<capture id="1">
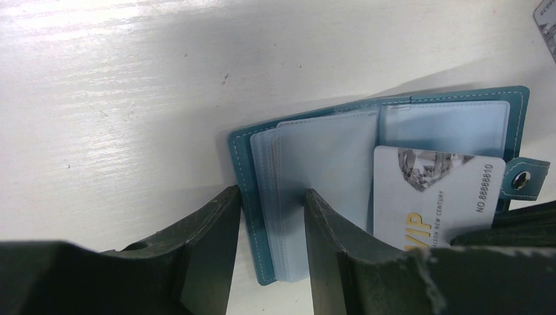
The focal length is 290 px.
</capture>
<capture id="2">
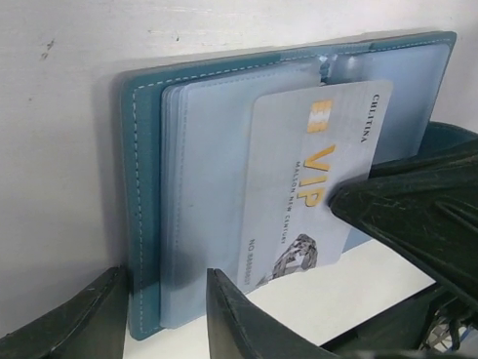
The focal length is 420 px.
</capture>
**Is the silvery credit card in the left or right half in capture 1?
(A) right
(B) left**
(A) right

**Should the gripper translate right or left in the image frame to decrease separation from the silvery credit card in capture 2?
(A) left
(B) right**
(B) right

